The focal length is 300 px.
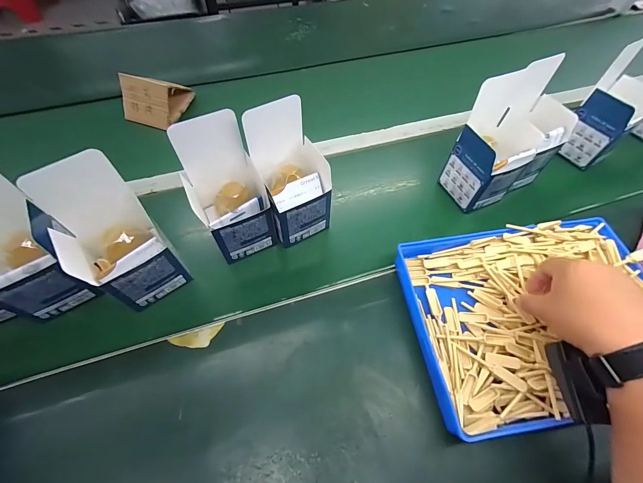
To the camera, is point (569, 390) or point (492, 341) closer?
point (569, 390)

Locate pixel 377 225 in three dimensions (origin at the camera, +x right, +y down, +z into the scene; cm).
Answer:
(10.0, -2.8, 53.8)

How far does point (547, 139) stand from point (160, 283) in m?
0.600

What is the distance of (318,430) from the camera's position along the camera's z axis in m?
0.342

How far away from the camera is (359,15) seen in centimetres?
84.2

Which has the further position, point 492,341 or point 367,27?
point 367,27

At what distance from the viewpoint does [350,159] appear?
587 millimetres

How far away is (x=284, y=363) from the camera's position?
38.3cm

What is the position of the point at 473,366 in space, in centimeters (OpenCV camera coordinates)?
(18.0, 14.8, 35.6)

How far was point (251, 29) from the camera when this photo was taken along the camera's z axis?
0.801 m

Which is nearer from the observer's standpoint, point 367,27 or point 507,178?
point 507,178

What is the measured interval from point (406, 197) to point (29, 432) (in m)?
0.590

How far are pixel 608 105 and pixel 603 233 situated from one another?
0.733 feet

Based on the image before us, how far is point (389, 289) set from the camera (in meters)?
0.425

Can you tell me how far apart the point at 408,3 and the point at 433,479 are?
1119mm

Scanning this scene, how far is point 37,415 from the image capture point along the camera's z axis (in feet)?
1.099

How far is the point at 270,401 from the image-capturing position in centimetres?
36.1

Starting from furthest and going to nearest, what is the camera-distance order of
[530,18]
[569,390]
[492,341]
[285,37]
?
[530,18] > [285,37] > [492,341] > [569,390]

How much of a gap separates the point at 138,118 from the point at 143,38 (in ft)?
1.284

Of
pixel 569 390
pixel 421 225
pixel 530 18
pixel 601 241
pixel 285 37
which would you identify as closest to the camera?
pixel 569 390

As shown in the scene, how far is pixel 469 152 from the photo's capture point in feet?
1.472

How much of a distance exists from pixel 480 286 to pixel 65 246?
1.684ft

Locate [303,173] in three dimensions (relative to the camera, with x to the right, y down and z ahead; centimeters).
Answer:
(-2.7, -10.2, 44.8)
